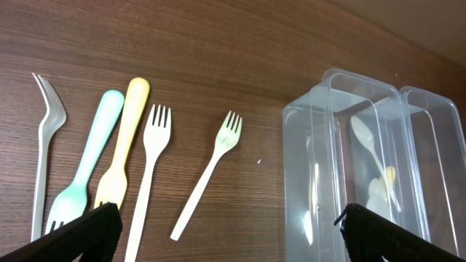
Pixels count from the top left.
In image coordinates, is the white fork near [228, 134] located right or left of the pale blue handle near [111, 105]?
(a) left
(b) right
(b)

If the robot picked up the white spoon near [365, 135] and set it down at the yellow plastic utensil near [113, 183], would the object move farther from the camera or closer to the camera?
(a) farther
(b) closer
(b)

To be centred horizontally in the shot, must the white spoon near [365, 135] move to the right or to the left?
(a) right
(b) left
(b)

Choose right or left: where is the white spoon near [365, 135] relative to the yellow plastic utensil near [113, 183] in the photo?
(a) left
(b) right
(b)

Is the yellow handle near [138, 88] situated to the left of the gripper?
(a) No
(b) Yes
(b)

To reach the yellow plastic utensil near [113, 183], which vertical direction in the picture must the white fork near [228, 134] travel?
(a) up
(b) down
(b)

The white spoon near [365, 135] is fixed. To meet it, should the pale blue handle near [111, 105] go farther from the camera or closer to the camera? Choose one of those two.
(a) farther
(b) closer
(a)

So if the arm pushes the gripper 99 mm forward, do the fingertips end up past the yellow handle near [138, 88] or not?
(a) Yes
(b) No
(b)

